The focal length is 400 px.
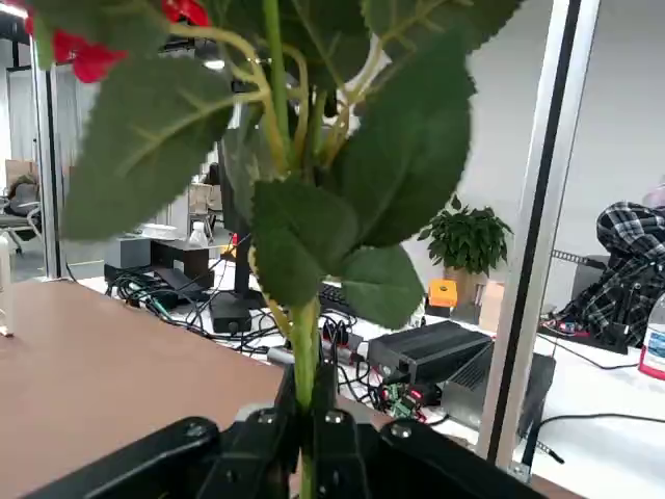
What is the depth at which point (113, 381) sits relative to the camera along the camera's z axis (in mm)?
626

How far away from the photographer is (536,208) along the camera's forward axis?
0.419 meters

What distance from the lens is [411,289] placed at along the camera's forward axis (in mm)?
129

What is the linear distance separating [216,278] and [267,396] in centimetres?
73.1

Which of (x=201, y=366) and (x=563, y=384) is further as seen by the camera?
(x=563, y=384)

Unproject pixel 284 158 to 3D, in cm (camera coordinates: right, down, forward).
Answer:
(-1.4, -2.7, 11.3)

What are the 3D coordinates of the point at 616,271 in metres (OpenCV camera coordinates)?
(1.073, 0.063, 1.518)

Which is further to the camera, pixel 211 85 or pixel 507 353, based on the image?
pixel 507 353

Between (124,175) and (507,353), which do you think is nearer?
(124,175)

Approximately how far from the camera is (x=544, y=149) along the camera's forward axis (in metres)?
0.408

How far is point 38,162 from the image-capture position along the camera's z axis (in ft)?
3.500

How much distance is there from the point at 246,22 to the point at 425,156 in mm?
57

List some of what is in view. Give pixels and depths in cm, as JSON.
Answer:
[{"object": "green stems", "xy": [303, 343], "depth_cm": 12.4}]

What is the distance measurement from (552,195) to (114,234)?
0.424m

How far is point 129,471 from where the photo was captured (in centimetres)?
8.8

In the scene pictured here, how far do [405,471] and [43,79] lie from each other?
1296mm

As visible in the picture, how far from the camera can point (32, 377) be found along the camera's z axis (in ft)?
2.007

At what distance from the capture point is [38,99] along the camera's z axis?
1.030 m
